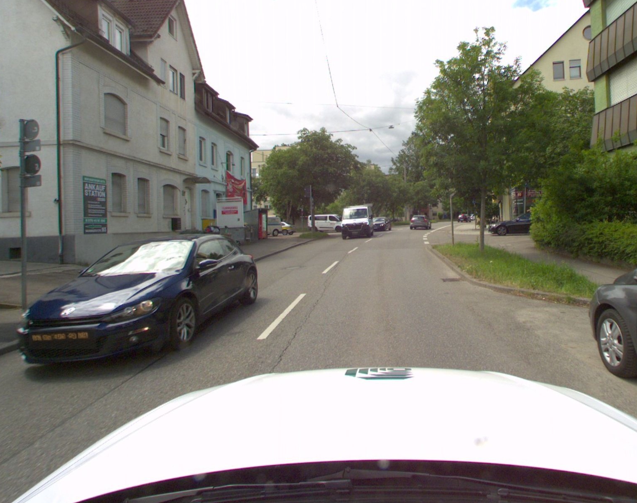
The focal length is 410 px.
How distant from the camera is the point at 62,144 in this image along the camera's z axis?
14.5 metres

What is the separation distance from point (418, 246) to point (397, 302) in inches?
493

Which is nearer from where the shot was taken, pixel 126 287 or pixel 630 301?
pixel 630 301

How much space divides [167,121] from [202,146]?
4306 mm

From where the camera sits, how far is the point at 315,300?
24.4ft

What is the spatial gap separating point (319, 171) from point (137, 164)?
56.3 ft

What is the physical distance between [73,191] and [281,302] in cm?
1064

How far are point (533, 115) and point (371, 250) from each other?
899cm

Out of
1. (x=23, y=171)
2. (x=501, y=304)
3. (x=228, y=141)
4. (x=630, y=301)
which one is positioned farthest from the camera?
(x=228, y=141)

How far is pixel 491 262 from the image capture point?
30.4 feet

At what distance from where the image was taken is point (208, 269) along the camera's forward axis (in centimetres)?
629

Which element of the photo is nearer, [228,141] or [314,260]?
[314,260]

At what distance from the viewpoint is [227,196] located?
91.9 ft

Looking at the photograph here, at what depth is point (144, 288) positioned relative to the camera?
4989 mm

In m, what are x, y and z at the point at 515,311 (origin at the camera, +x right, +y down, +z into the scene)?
(3.07, 0.93, 6.04)

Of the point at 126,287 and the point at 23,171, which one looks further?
the point at 23,171

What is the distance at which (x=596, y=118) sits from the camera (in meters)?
13.8

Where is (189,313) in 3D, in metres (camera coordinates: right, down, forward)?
(-1.65, 0.78, 5.72)

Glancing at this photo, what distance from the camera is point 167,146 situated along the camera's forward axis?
20411 mm

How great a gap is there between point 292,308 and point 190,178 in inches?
665

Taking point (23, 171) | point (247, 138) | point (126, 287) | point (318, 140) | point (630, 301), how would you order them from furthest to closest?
point (318, 140) → point (247, 138) → point (23, 171) → point (126, 287) → point (630, 301)

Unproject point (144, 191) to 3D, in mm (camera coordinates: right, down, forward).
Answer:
(-7525, -2708, 18977)

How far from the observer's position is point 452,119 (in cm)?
1096
